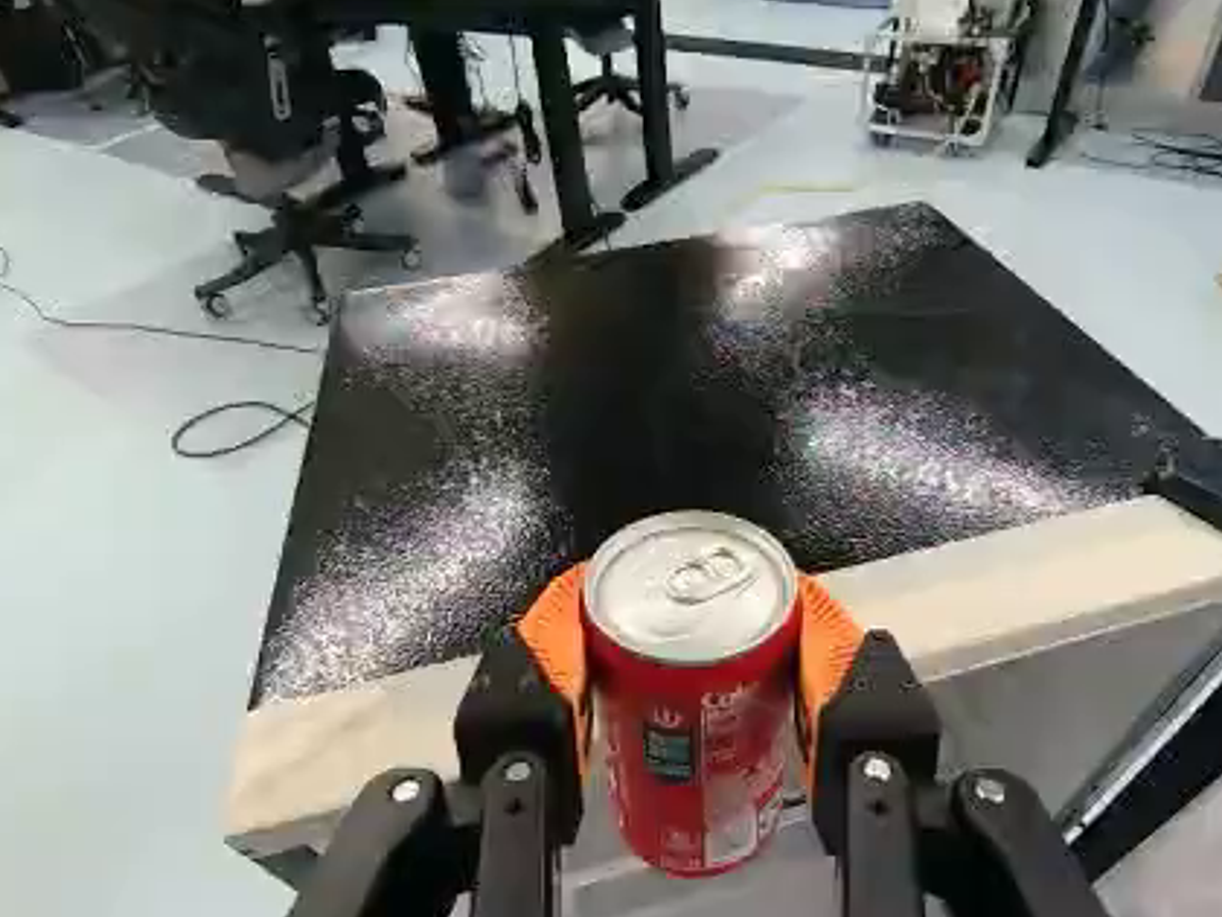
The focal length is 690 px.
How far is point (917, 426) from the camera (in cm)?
37.3
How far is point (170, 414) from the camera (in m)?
1.730
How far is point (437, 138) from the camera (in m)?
3.076
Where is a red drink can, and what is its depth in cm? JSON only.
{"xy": [688, 592], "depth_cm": 15.9}
